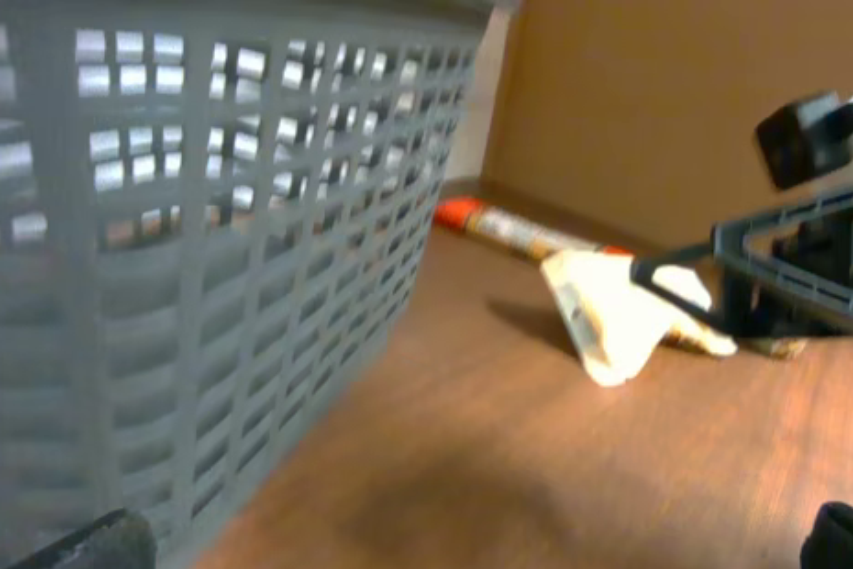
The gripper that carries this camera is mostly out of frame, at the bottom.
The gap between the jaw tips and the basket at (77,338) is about 0.147 m.
